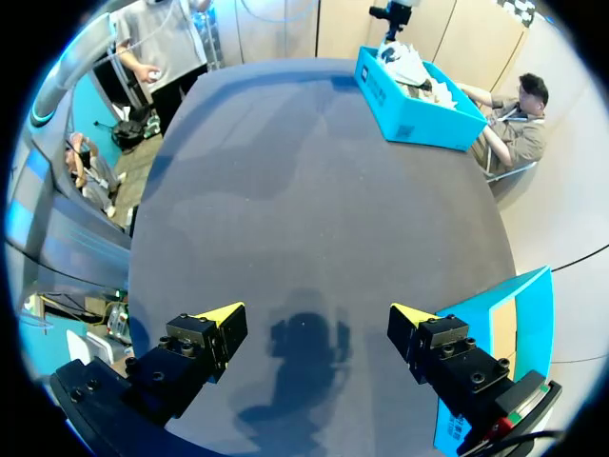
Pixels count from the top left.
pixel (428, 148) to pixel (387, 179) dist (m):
0.200
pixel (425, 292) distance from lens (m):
0.326
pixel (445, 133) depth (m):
0.407
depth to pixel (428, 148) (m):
0.455
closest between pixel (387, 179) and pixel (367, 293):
pixel (367, 293)
